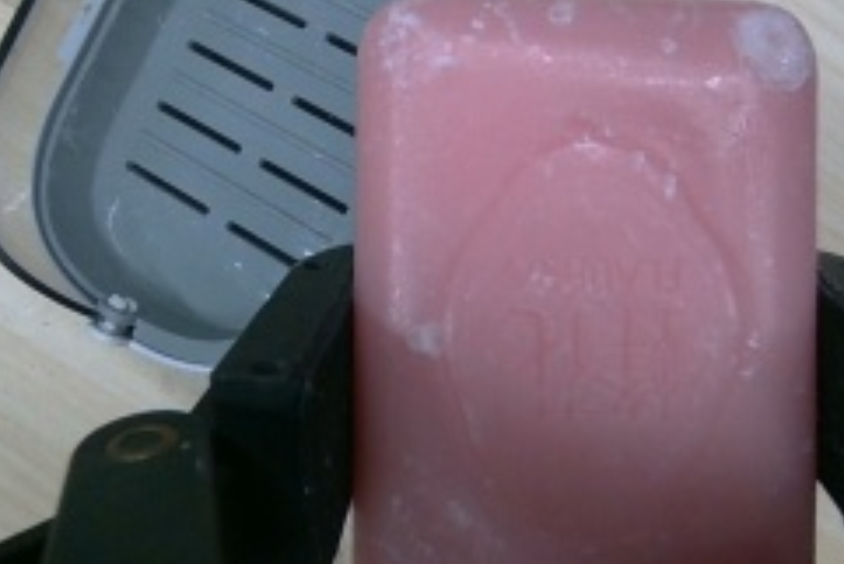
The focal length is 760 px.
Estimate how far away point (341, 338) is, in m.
0.079
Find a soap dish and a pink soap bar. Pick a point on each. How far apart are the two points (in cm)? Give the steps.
Soap dish: at (159, 173), depth ~ 18.2 cm
Pink soap bar: at (586, 488), depth ~ 7.7 cm
Offset across the image ~ 10.1 cm
Depth offset = 18.2 - 7.7 = 10.5 cm
Total distance = sqrt(offset across the image**2 + depth offset**2) = sqrt(10.1**2 + 10.5**2) = 14.6 cm
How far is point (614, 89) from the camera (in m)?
0.076
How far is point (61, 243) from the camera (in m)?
0.172
